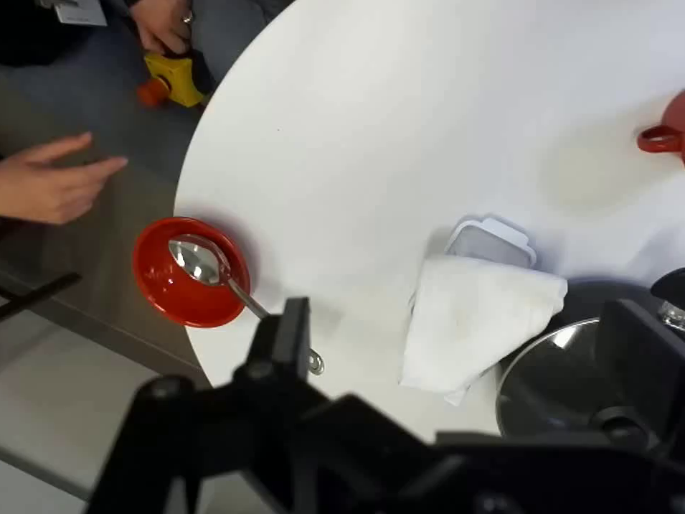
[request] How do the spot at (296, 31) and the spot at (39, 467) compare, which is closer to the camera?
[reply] spot at (296, 31)
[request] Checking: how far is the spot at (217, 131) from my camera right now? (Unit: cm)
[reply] 67.7
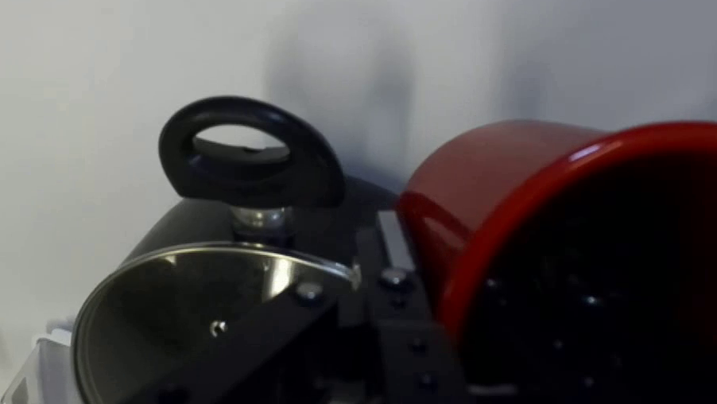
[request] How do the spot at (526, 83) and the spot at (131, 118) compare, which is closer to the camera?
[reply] spot at (526, 83)
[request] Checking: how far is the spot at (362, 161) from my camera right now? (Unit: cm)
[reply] 35.7
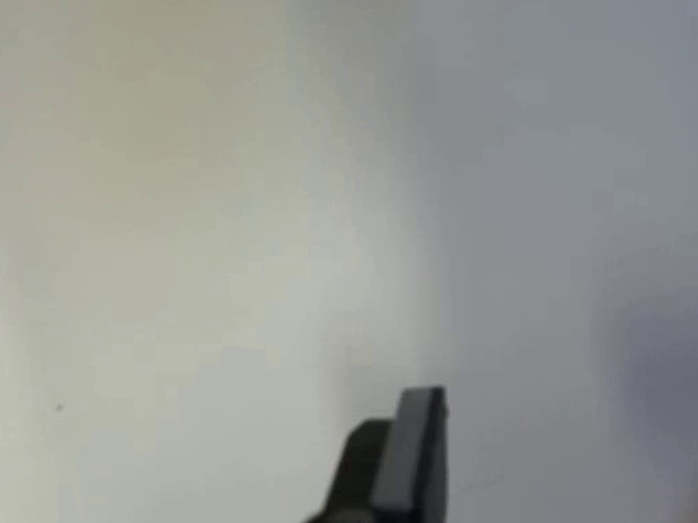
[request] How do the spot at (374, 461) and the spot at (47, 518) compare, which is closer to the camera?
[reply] spot at (374, 461)
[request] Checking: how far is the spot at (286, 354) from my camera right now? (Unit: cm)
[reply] 21.9
